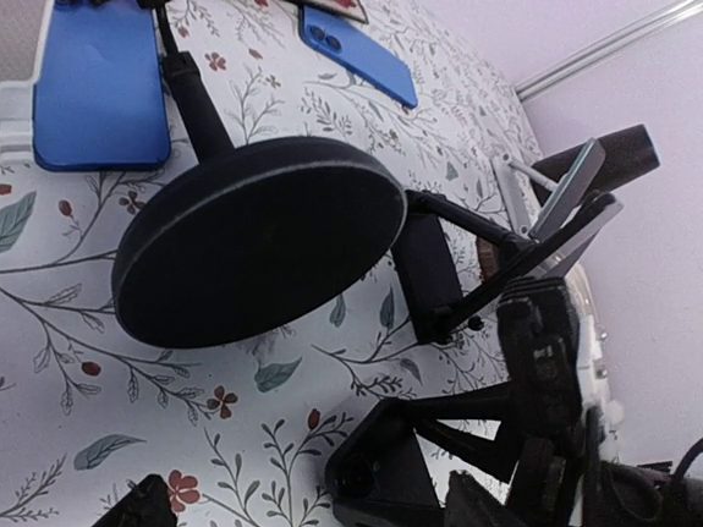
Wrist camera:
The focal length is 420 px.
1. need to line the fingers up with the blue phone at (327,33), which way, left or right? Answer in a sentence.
In this image, the blue phone at (327,33) sits on the gripper's right.
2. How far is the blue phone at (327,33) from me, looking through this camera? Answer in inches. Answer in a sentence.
From where the picture was taken, the blue phone at (327,33) is about 13 inches away.
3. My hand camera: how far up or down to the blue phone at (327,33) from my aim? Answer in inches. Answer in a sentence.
In gripper coordinates, the vertical delta from the gripper's pointing axis to the blue phone at (327,33) is 6 inches up.
